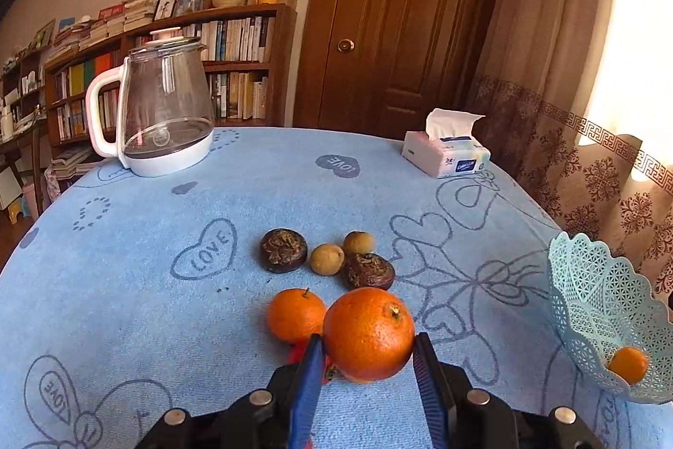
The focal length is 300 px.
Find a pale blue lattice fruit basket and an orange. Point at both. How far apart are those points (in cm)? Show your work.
Pale blue lattice fruit basket: at (605, 309), depth ≈ 27.2 cm
Orange: at (368, 326), depth ≈ 10.7 cm
Gap in the image plane ≈ 29.1 cm
Depth gap = 27.2 - 10.7 = 16.5 cm
Total distance = √(gap in the image plane² + depth gap²) = √(29.1² + 16.5²) = 33.5 cm
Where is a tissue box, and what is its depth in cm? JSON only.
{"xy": [456, 155], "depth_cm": 41.9}
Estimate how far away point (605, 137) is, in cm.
57.5
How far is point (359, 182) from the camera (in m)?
0.370
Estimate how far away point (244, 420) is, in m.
0.065
